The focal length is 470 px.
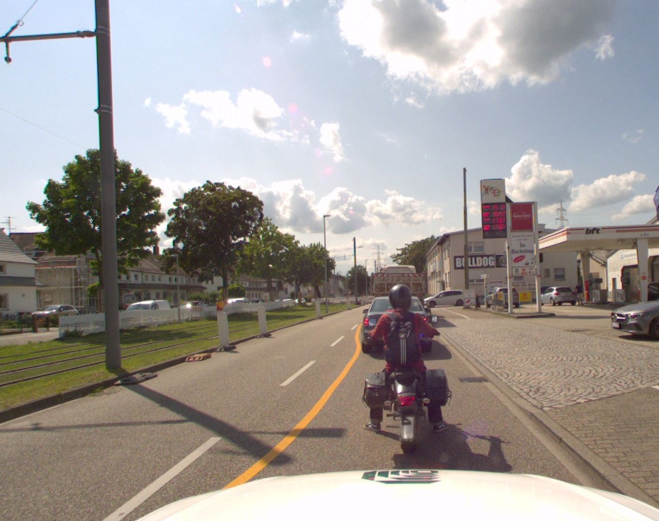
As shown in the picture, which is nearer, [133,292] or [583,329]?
[583,329]

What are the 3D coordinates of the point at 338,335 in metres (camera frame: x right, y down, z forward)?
(0.41, 2.76, 17.24)

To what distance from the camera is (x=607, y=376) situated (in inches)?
275

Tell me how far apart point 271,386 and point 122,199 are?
2047 centimetres

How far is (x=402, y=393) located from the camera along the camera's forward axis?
4406 millimetres

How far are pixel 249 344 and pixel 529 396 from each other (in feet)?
38.5

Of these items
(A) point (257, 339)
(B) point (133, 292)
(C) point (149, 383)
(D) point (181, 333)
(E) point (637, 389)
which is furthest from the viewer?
(B) point (133, 292)

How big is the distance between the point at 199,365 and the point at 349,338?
5902 millimetres

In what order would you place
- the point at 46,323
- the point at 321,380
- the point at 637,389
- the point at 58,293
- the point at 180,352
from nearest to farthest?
the point at 637,389 → the point at 321,380 → the point at 180,352 → the point at 46,323 → the point at 58,293

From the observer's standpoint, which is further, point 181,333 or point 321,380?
point 181,333

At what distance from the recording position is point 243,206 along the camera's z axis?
4160 centimetres

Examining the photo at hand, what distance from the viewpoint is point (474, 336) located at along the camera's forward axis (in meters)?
14.5

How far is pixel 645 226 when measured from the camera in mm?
26002

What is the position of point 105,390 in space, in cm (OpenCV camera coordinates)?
(-413, 244, 933)

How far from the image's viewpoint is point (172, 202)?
4368 cm

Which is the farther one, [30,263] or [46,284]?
[46,284]

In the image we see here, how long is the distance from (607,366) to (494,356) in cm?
268

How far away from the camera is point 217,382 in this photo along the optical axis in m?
9.09

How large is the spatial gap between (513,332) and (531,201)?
39.9 ft

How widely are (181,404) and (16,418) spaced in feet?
7.81

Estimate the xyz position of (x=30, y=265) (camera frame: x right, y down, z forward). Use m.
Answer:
(-26.68, 0.62, 46.94)

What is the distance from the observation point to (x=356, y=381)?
8168 mm

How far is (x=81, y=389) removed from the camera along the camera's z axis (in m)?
8.91
